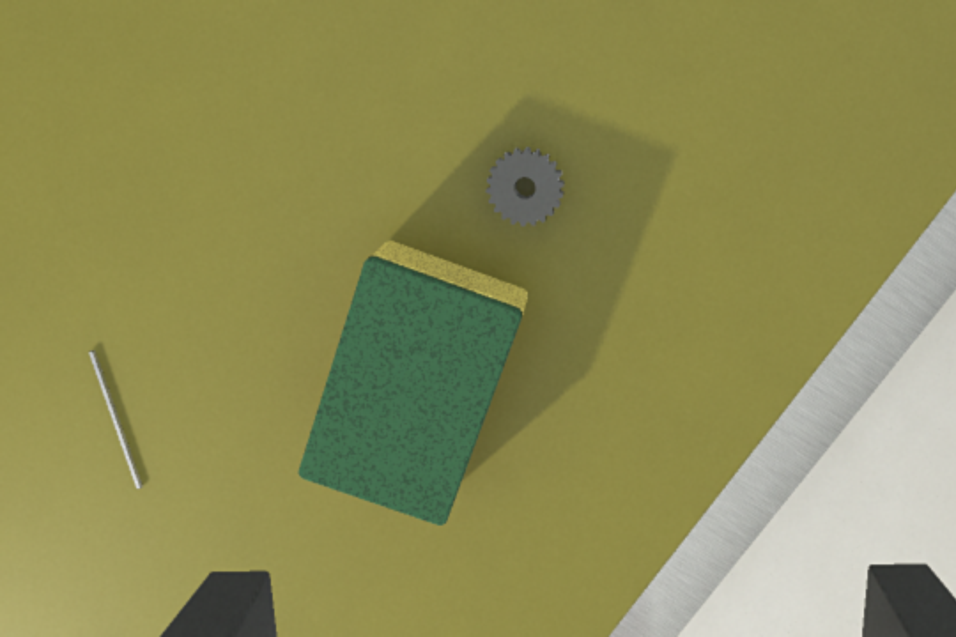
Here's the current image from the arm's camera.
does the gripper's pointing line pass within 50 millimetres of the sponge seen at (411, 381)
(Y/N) N
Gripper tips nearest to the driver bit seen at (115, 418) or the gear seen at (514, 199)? The gear
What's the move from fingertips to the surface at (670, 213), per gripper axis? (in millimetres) Right: 45 millimetres, then up: 8 millimetres, then forward: 284 millimetres
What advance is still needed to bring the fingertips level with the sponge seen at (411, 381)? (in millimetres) 247 millimetres
